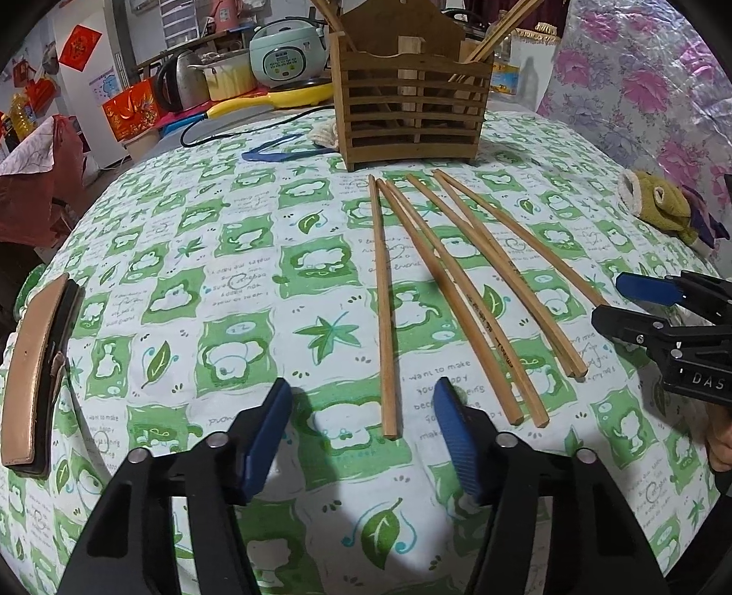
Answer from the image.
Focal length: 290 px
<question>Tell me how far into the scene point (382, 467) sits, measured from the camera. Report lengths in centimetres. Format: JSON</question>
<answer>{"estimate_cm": 10.0}</answer>
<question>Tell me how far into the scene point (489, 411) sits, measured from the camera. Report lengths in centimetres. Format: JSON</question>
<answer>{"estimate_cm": 11.4}</answer>
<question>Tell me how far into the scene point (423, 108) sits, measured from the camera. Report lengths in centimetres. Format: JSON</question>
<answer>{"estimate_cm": 22.9}</answer>
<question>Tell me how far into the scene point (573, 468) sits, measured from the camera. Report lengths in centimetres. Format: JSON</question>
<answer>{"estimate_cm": 5.5}</answer>
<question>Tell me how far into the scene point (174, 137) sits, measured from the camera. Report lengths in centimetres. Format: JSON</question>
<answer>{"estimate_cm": 49.9}</answer>
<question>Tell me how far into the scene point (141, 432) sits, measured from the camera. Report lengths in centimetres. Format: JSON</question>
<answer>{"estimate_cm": 10.1}</answer>
